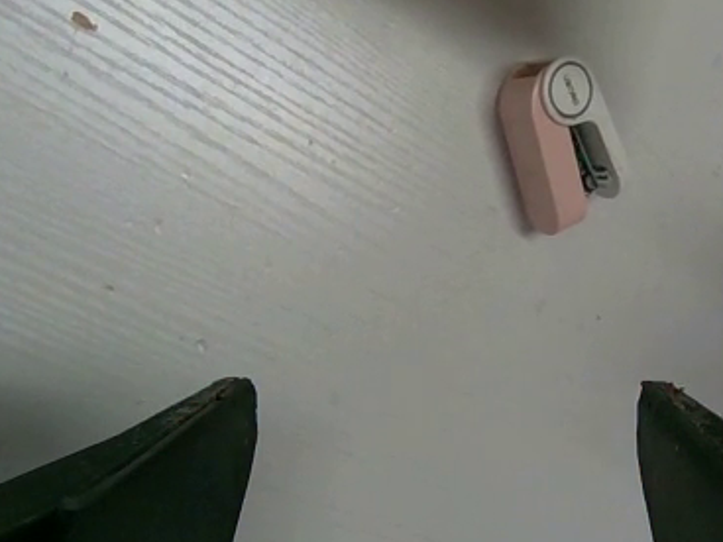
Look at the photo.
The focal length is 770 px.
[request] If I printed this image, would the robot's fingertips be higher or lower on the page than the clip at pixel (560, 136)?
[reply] lower
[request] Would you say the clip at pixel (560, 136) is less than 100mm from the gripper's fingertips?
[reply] nope
